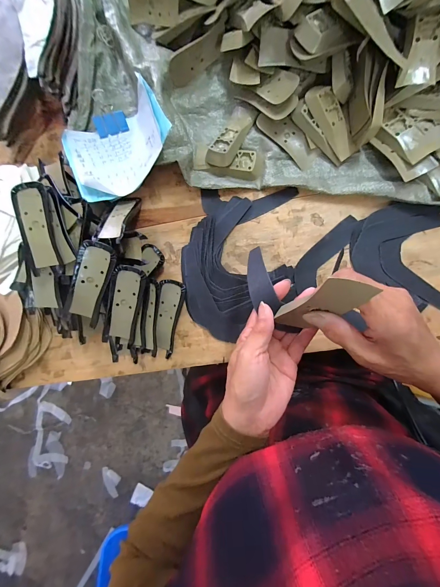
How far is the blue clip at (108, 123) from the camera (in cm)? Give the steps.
Edge pixels: (95, 128), (126, 119)
True span ≈ 5.4 cm
Span in pixels = √((126 − 95)² + (128 − 119)²) = 32 px
Focal length ≈ 250 px
Depth = focal length × true span ÷ span in pixels = 250 × 5.4 ÷ 32 = 42.2 cm
